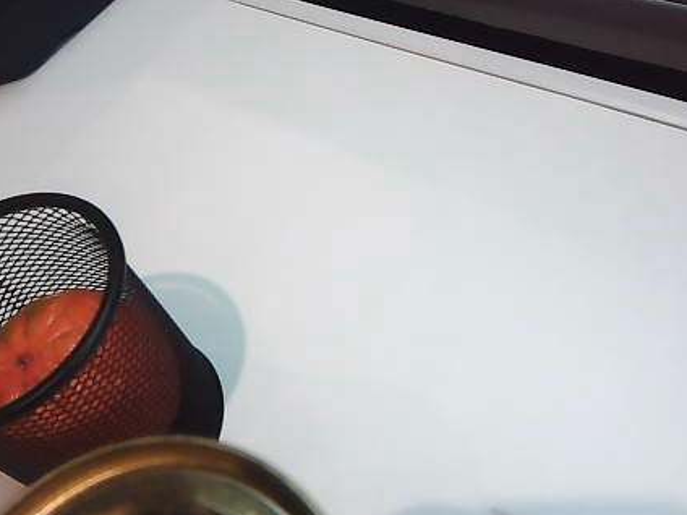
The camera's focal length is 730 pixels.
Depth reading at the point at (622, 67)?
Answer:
13.9 inches
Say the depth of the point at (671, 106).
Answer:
13.1 inches
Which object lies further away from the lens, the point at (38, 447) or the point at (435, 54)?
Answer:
the point at (435, 54)
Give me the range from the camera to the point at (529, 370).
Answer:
10.9 inches
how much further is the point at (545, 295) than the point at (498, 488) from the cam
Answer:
1.5 inches
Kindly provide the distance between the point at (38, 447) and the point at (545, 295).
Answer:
7.6 inches
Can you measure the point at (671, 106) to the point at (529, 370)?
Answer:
5.5 inches
